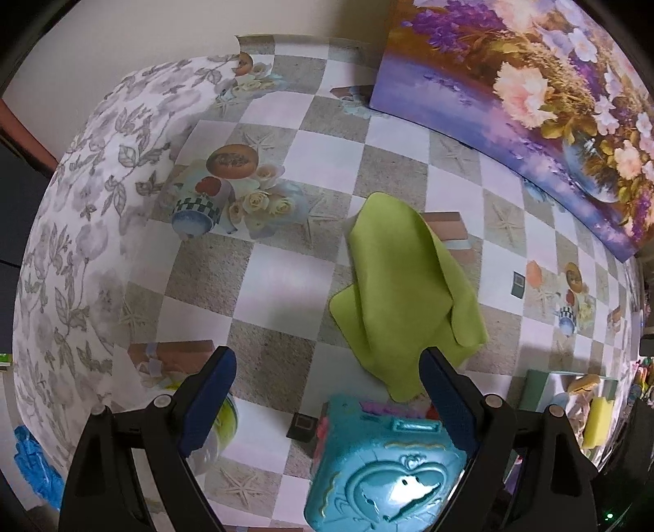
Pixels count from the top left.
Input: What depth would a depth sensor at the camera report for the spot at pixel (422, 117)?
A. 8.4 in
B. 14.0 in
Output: A.
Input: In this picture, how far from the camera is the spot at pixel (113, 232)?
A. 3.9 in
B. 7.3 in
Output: B.
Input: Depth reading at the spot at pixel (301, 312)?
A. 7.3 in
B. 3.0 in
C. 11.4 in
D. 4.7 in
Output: A.
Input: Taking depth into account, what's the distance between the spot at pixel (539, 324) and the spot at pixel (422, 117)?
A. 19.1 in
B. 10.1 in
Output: B.
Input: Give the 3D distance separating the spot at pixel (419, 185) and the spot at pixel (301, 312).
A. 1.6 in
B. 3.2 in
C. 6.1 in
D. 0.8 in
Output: C.
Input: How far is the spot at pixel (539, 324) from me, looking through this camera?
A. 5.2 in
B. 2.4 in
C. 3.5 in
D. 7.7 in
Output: D.
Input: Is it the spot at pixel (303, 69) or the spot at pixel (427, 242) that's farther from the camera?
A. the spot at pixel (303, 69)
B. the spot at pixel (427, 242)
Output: A.
